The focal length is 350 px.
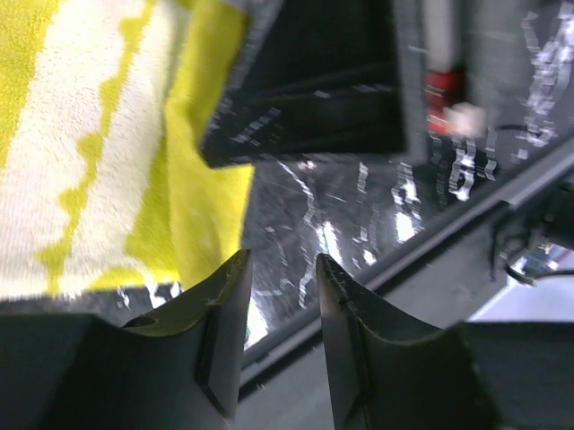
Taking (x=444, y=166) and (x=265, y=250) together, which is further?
(x=444, y=166)

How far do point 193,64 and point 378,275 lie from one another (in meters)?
0.21

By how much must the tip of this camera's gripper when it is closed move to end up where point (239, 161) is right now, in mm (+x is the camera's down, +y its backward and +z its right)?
(-41, 15, -17)

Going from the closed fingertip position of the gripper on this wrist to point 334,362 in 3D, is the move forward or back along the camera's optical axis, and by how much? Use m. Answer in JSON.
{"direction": "back", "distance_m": 0.045}

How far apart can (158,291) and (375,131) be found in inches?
5.28

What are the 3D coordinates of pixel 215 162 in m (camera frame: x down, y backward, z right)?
(-0.022, -0.137, -0.028)

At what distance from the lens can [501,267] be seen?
36.5 centimetres

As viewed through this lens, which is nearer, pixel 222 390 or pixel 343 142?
pixel 222 390

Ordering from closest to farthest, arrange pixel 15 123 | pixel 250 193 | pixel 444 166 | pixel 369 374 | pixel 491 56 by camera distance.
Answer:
pixel 369 374 < pixel 491 56 < pixel 15 123 < pixel 250 193 < pixel 444 166

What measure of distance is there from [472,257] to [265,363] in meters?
0.22

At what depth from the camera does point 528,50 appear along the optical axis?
0.27 m

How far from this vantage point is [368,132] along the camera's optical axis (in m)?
0.11

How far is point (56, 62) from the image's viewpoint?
116 millimetres

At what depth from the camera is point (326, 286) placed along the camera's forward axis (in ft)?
0.41

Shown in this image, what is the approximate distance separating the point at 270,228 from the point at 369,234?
0.08 m

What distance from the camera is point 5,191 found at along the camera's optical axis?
12.1 centimetres

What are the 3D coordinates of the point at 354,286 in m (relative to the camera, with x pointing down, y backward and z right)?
(0.020, -0.105, 0.020)

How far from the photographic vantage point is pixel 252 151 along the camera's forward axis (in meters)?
0.13

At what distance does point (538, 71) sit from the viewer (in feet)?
0.93

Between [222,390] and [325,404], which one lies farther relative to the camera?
[325,404]

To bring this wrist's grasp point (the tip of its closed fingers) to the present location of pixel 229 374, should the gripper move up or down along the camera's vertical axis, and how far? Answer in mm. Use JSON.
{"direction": "down", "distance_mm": 25}

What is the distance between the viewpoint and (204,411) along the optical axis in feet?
0.24

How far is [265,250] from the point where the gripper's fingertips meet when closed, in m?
0.06

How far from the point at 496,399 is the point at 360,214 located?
209 millimetres

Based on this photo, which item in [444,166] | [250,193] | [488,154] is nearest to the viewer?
[250,193]

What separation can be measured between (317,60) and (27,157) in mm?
104

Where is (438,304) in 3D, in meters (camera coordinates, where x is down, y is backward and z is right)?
(0.082, -0.333, 0.143)
